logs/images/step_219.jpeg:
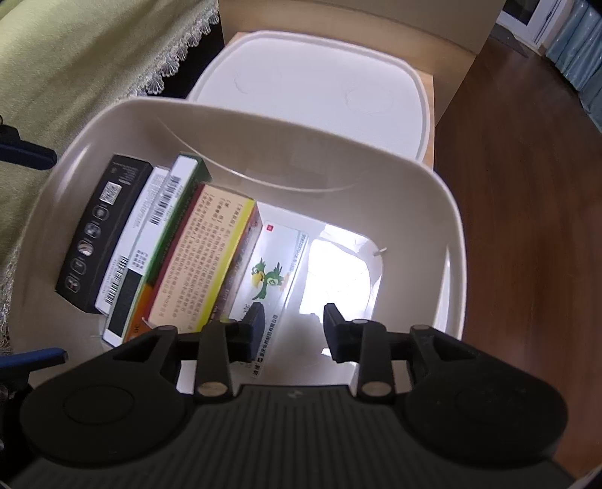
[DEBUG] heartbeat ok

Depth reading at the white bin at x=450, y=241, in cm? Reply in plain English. The white bin at x=450, y=241 appears at a camera distance of 14.7 cm.
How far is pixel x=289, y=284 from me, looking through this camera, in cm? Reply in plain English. From where the picture was taken, pixel x=289, y=284 is about 24.1 cm away.
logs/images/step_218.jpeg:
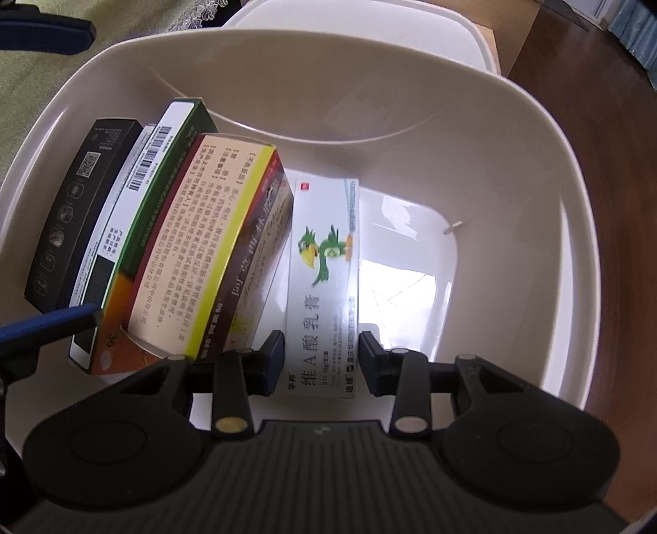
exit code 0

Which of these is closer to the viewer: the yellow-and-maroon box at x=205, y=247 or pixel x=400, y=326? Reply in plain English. Of the yellow-and-maroon box at x=205, y=247 and pixel x=400, y=326, the camera is closer to the yellow-and-maroon box at x=205, y=247.
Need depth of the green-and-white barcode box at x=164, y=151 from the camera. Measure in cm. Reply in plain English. Seen from the camera, the green-and-white barcode box at x=164, y=151 lies at a depth of 12.3 cm.
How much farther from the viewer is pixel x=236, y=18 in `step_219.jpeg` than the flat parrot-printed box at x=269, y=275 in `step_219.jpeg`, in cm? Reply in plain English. Relative to the camera, pixel x=236, y=18 in `step_219.jpeg` is deeper than the flat parrot-printed box at x=269, y=275 in `step_219.jpeg` by 10.6 cm.
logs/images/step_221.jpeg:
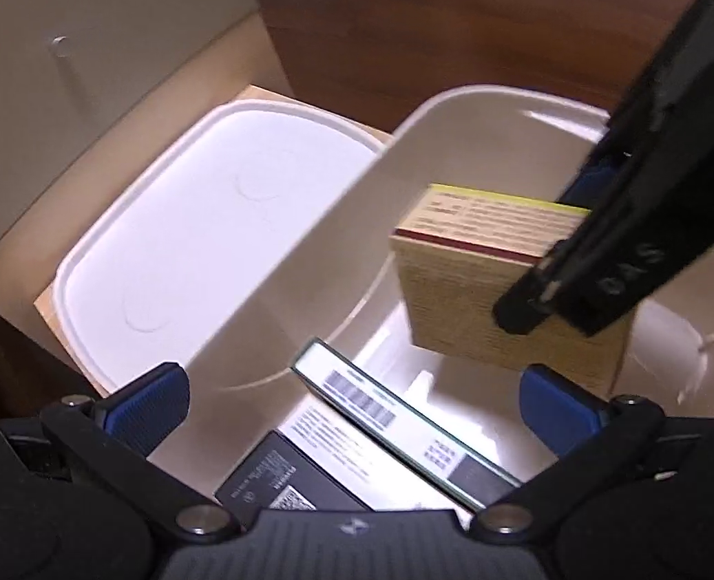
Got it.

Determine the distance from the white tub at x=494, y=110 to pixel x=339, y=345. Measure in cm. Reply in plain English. The straight-line distance between the white tub at x=494, y=110 and pixel x=339, y=345 is 16.0 cm.
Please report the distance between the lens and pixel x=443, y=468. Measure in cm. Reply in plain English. In camera coordinates, pixel x=443, y=468 has a depth of 19.8 cm.
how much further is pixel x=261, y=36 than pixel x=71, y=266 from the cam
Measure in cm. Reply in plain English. How much farther pixel x=261, y=36 is than pixel x=71, y=266 from the camera: 7.5 cm.
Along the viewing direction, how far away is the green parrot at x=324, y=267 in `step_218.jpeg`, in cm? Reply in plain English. Seen from the camera, the green parrot at x=324, y=267 in `step_218.jpeg` lies at a depth of 14.7 cm.
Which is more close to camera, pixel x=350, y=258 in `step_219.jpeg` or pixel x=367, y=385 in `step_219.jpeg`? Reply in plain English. Between pixel x=350, y=258 in `step_219.jpeg` and pixel x=367, y=385 in `step_219.jpeg`, the one more in the foreground is pixel x=367, y=385 in `step_219.jpeg`.
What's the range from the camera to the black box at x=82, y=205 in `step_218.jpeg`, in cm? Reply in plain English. From the look of it, the black box at x=82, y=205 in `step_218.jpeg` is 12.9 cm from the camera.
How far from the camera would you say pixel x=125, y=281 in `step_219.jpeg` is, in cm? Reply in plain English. The camera depth at pixel x=125, y=281 in `step_219.jpeg` is 15.3 cm.
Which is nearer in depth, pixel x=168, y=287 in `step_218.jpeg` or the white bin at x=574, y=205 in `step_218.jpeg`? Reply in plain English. When pixel x=168, y=287 in `step_218.jpeg` and the white bin at x=574, y=205 in `step_218.jpeg` are compared by distance to the camera, the closer is the white bin at x=574, y=205 in `step_218.jpeg`.
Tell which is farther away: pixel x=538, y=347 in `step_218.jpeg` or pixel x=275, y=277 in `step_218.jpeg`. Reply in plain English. Checking pixel x=538, y=347 in `step_218.jpeg` against pixel x=275, y=277 in `step_218.jpeg`, the farther from the camera turns out to be pixel x=275, y=277 in `step_218.jpeg`.
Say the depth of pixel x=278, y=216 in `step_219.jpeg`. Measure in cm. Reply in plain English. Measured from the camera, pixel x=278, y=216 in `step_219.jpeg` is 25.8 cm away.
